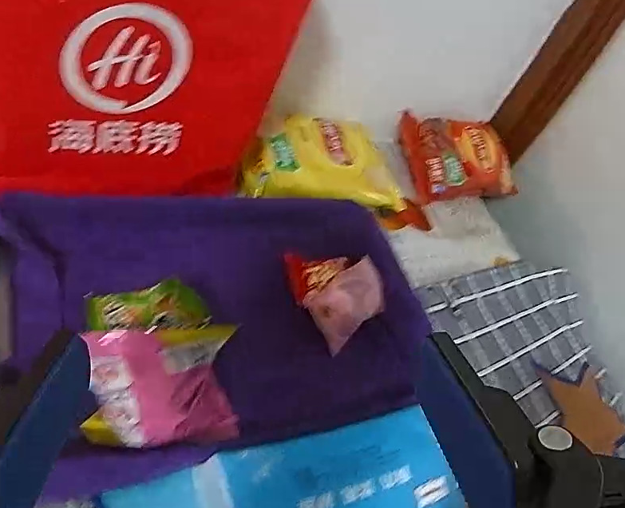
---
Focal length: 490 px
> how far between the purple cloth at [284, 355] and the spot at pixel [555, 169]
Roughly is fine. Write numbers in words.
Fifty-two centimetres
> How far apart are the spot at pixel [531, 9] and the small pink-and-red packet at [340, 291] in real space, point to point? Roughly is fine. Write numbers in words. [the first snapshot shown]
Forty-six centimetres
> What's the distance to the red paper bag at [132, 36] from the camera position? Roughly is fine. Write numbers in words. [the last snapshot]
Twenty-seven centimetres
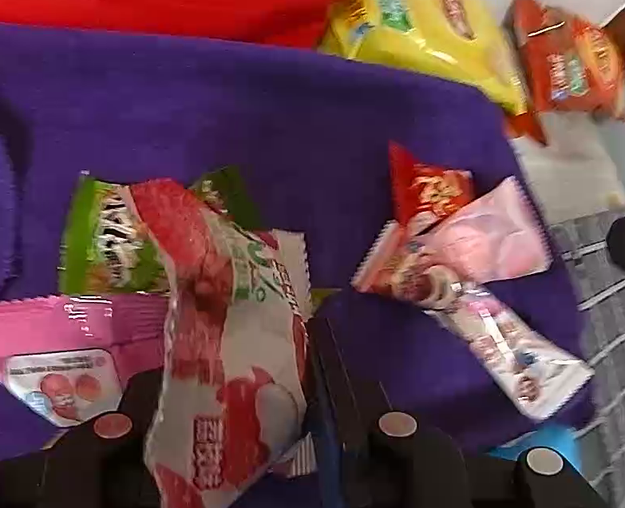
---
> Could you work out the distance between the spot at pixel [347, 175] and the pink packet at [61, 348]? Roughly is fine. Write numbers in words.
Eighteen centimetres
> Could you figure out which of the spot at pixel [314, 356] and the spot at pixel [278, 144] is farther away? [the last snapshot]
The spot at pixel [278, 144]
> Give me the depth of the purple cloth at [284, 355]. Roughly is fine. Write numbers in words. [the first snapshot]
Thirty-eight centimetres
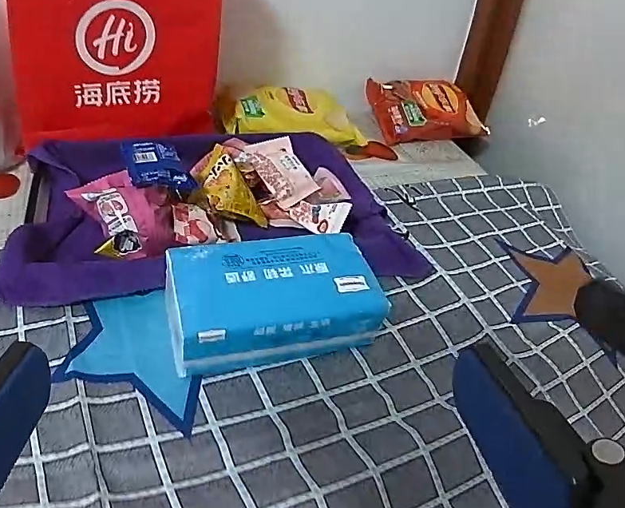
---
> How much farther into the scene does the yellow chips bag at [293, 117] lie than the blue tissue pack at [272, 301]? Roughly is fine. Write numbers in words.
Twenty-seven centimetres
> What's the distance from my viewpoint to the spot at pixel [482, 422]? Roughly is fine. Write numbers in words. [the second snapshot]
Twenty-two centimetres
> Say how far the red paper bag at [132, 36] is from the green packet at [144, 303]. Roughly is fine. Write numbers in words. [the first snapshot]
Seventeen centimetres
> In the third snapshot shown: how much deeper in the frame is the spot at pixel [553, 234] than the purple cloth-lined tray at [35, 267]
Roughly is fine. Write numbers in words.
Twenty-four centimetres
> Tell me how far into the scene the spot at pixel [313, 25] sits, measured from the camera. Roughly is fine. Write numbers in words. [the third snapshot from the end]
Forty-five centimetres
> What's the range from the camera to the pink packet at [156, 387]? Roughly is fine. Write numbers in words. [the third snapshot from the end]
Twenty-five centimetres
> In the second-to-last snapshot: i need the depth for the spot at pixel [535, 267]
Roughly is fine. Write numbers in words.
Twenty-five centimetres
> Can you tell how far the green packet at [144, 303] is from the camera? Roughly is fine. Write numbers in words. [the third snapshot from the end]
Thirty-one centimetres
